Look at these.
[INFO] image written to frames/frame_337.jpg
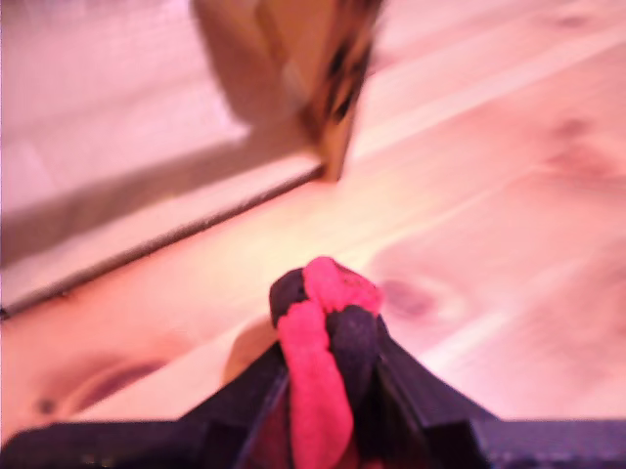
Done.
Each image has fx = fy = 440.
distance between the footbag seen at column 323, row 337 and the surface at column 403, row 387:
19 millimeters
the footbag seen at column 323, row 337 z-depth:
96 millimeters
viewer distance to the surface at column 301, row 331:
97 millimeters
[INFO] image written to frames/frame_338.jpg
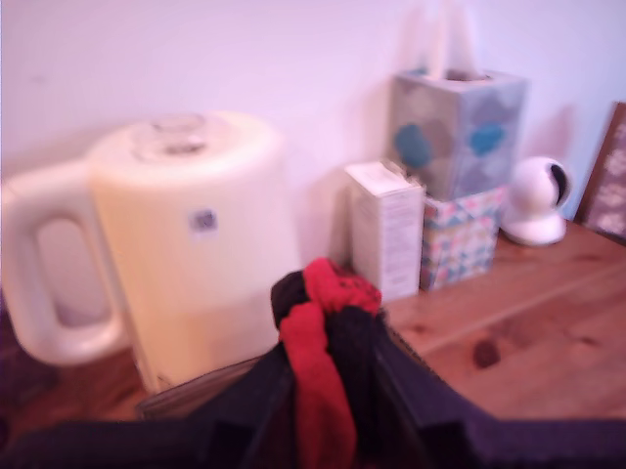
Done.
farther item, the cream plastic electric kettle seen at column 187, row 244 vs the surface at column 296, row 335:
The cream plastic electric kettle seen at column 187, row 244
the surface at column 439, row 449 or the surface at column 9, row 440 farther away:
The surface at column 9, row 440
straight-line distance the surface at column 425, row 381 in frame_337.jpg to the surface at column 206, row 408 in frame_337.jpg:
44 millimeters
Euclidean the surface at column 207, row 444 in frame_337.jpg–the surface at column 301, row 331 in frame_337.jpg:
43 millimeters
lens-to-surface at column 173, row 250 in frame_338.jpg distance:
286 millimeters
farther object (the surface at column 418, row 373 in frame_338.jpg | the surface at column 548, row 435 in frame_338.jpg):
The surface at column 418, row 373 in frame_338.jpg
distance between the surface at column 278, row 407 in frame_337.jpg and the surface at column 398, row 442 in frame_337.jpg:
24 millimeters
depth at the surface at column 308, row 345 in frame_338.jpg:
98 millimeters
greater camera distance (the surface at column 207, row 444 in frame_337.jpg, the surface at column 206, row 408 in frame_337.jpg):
The surface at column 206, row 408 in frame_337.jpg
